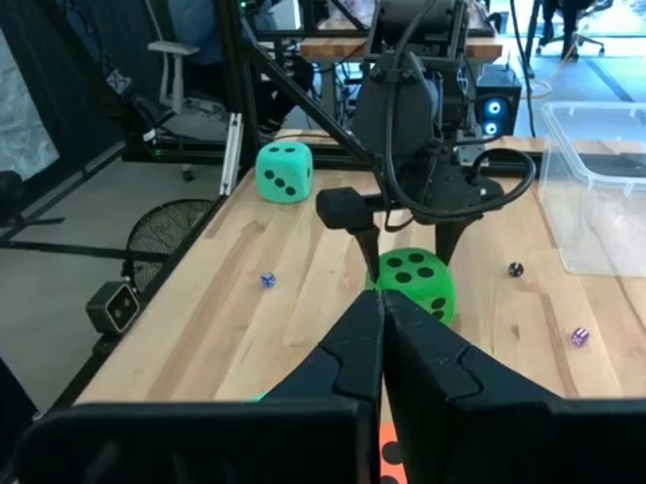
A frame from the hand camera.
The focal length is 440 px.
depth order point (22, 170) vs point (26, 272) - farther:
point (22, 170)
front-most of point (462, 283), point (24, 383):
point (462, 283)
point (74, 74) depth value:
8.6 feet
